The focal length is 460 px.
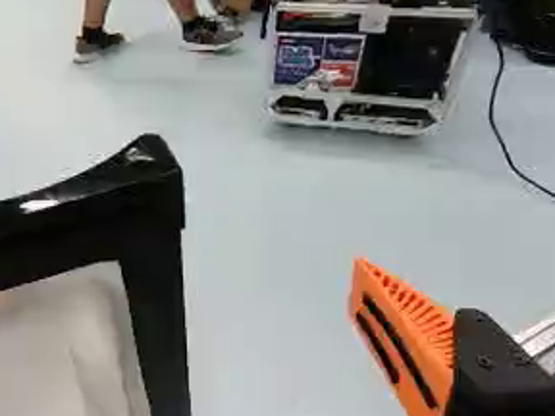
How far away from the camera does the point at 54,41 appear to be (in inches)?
80.82

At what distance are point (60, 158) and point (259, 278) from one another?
78.7 cm

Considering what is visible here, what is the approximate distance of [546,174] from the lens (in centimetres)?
156.7

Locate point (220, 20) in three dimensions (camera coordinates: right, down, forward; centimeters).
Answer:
(-27.2, -90.8, 216.0)

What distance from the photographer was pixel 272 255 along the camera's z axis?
3.950 feet

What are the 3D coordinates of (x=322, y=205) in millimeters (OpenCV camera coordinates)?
(117, -10, 1364)

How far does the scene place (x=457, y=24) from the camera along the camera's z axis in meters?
1.364

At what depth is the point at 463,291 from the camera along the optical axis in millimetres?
1195

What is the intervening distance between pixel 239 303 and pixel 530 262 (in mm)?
719

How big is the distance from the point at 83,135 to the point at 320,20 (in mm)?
865

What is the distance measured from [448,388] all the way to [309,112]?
146.6cm

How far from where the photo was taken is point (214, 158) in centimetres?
147.9

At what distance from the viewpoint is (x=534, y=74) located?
6.716ft

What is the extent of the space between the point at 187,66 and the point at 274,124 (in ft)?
1.863

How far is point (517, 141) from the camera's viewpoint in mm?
1683

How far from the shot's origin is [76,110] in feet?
5.318

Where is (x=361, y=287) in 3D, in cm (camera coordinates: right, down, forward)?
(3.0, 3.0, 18.7)

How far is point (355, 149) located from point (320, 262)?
0.517 m
